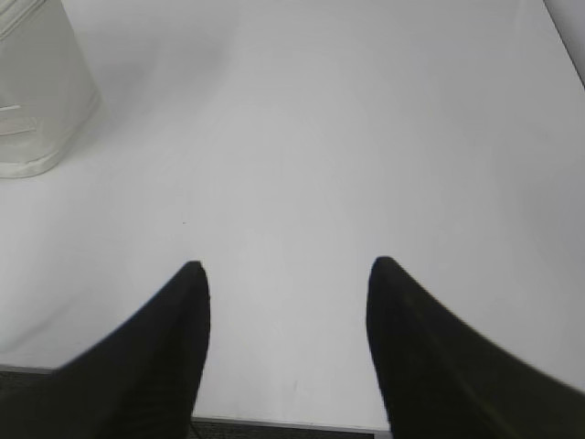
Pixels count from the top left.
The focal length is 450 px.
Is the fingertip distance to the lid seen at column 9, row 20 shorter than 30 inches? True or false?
true
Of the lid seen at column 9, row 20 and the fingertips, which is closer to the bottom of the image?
the fingertips
